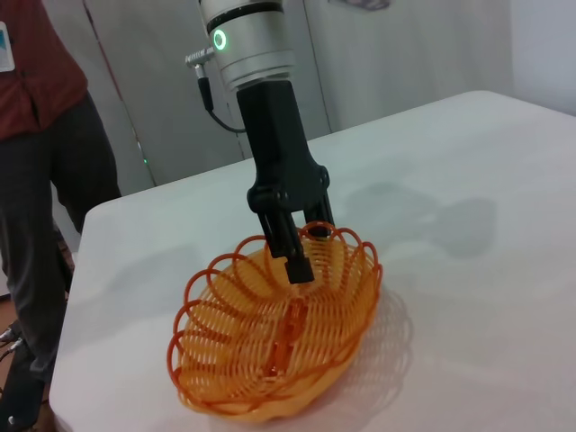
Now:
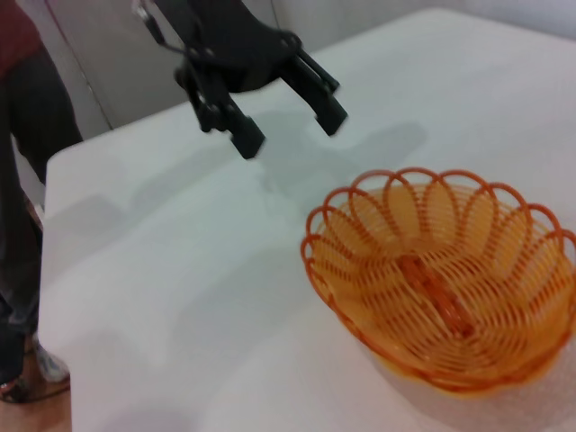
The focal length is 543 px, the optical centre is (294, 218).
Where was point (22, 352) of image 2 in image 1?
[39, 400]
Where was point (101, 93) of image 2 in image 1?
[144, 148]
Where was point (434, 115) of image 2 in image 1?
[473, 194]
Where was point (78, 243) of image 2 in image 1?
[102, 301]
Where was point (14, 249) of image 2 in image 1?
[43, 296]
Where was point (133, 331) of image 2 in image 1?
[146, 402]
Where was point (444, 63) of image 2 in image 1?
[485, 141]
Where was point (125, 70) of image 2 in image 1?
[169, 128]
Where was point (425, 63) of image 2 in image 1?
[465, 140]
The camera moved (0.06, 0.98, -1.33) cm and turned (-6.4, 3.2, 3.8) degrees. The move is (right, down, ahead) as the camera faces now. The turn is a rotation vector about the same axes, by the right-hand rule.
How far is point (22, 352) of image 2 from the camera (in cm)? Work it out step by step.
In image 1: (39, 400)
Lens distortion: small
With the camera's turn undone = (39, 400) rotated by (6.4, -3.2, -3.8) degrees = (21, 356)
Disparity in y = 356 - 352 = 4 px, too small to triangulate
Estimated depth: about 157.9 cm
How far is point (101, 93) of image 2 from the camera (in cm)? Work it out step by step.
In image 1: (144, 148)
Lens distortion: small
With the camera's turn undone = (144, 148) rotated by (6.4, -3.2, -3.8) degrees = (101, 95)
Disparity in y = 95 - 93 = 2 px, too small to triangulate
Estimated depth: about 203.1 cm
